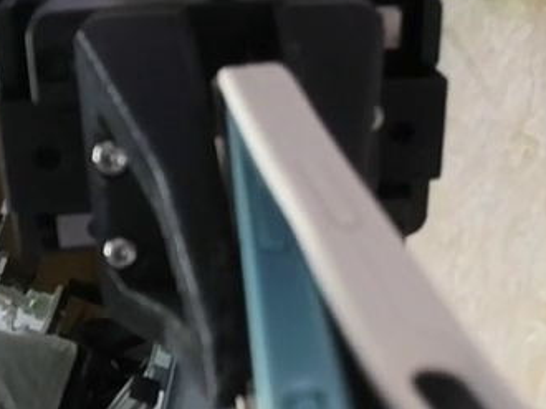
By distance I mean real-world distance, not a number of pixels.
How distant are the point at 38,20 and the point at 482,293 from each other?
259 millimetres

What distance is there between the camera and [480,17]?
1.596ft

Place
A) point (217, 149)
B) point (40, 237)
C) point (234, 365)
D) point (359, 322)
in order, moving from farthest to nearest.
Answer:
point (40, 237), point (217, 149), point (234, 365), point (359, 322)

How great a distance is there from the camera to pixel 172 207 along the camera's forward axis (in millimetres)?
126

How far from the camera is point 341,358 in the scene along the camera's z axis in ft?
0.251

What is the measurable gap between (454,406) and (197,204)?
2.63 inches

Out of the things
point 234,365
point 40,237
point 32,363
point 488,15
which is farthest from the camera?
point 32,363

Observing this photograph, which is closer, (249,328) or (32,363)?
(249,328)

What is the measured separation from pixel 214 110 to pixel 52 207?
63 millimetres

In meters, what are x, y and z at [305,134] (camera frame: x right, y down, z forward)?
(0.004, -0.009, 0.111)

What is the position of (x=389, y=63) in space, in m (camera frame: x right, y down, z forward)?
(0.027, -0.032, 0.192)

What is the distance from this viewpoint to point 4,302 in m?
3.431

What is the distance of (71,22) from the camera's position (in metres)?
0.161

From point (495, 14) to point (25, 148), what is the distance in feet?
1.171

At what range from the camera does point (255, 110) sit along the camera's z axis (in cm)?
11.7

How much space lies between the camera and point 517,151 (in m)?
0.384

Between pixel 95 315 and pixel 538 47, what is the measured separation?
348.1cm

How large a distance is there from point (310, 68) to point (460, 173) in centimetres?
30.1

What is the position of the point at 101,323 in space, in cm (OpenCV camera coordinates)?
(-76.0, 53.0, 371.4)

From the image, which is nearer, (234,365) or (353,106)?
(234,365)

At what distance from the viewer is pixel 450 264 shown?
40.4 cm

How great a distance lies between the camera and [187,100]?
14.0 centimetres

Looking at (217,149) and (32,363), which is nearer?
(217,149)
